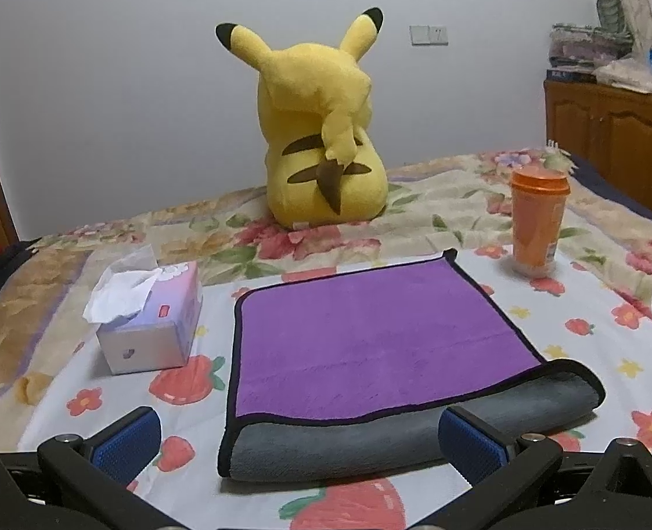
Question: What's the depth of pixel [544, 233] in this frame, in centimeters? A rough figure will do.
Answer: 50 centimeters

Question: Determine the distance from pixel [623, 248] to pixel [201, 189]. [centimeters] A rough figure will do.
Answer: 158 centimeters

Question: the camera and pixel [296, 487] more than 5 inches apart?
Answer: yes

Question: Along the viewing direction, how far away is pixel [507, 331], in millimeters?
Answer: 424 millimeters

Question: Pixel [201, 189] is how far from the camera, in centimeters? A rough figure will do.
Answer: 177 centimeters

